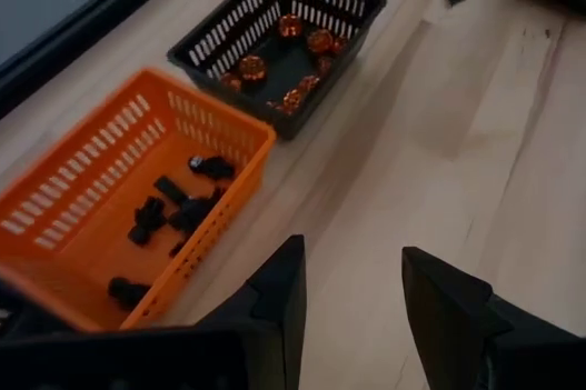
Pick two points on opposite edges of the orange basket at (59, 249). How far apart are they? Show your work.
True size ≈ 15.4 cm
Opposite edges: (41, 305), (200, 94)
Size in the image = √((200 - 41)² + (305 - 94)²) = 264 px
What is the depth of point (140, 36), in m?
0.34
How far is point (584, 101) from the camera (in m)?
0.35
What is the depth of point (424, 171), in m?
0.30
